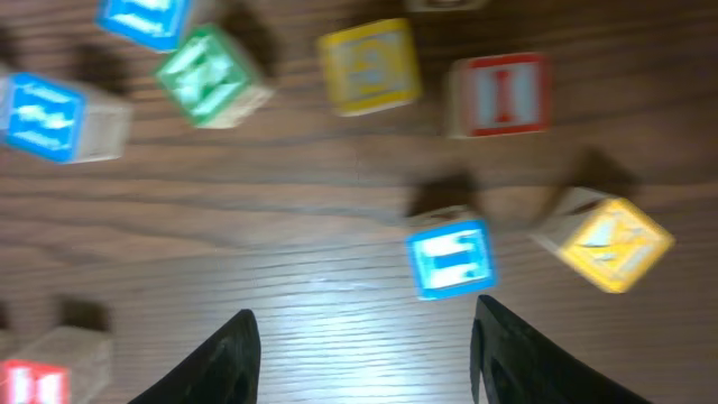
**How far does the arm still need to advance before the fingertips are even with the blue block at 450,248 (cm)? Round it.**
Around 6 centimetres.

**Which direction, left or right, aligns the end effector with the blue block at 450,248?**
Right.

